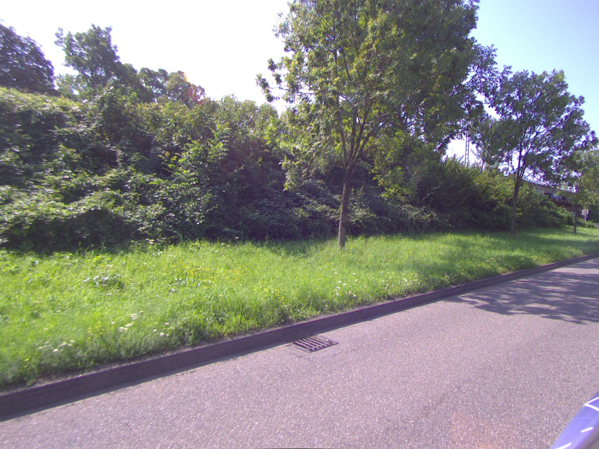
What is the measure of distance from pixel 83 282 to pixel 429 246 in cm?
1170

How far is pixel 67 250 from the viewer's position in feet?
27.6

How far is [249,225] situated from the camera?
12.3 metres

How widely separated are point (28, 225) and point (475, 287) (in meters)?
9.76

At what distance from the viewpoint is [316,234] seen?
14.6m

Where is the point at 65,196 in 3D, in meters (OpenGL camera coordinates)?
(-6.37, 0.74, -10.07)

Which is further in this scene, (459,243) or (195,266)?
(459,243)

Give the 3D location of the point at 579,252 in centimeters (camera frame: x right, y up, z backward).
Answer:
(1131, -108, -1506)

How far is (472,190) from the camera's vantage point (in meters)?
26.2

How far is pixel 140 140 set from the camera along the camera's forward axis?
1429 cm

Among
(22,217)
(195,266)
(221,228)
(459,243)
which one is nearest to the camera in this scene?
(195,266)

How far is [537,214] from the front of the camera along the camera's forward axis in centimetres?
3320

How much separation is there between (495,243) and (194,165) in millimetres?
13192

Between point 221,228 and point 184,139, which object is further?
point 184,139

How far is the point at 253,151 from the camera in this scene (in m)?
16.9

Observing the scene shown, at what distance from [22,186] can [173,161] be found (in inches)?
186

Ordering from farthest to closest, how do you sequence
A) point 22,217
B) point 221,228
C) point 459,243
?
1. point 459,243
2. point 221,228
3. point 22,217

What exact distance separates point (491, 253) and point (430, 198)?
10902 mm

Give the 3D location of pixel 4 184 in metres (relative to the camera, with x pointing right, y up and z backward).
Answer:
(-7.21, 0.94, -9.04)

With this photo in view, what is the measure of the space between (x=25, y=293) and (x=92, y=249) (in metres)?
3.40

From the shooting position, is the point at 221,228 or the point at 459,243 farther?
the point at 459,243

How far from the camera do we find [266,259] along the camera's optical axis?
30.0ft

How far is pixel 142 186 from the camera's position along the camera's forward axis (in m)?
12.0
